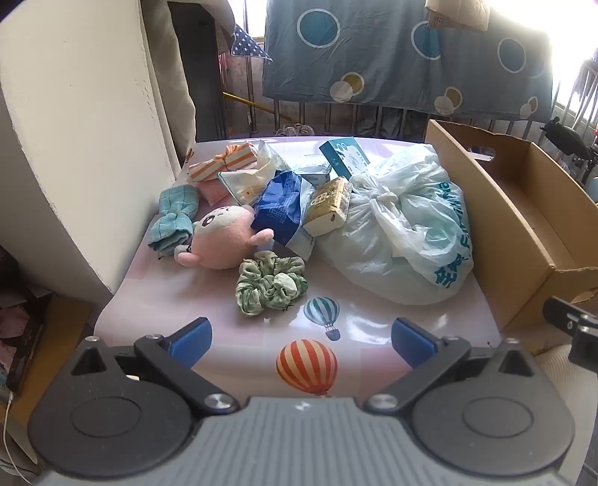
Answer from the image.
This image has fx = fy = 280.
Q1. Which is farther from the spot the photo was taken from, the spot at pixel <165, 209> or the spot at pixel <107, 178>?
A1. For the spot at pixel <165, 209> versus the spot at pixel <107, 178>, the deeper object is the spot at pixel <165, 209>.

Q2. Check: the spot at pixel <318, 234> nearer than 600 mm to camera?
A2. Yes

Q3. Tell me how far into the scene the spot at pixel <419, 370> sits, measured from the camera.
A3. The distance between the lens and the spot at pixel <419, 370> is 70 mm.

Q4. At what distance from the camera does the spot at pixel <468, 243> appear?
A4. The camera sees the spot at pixel <468, 243> at a depth of 287 mm.

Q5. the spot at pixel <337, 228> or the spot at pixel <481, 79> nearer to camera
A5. Between the spot at pixel <481, 79> and the spot at pixel <337, 228>, the nearer to the camera turns out to be the spot at pixel <337, 228>.

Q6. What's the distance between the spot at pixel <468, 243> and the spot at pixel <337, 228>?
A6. The distance separating the spot at pixel <468, 243> and the spot at pixel <337, 228> is roughly 160 mm.

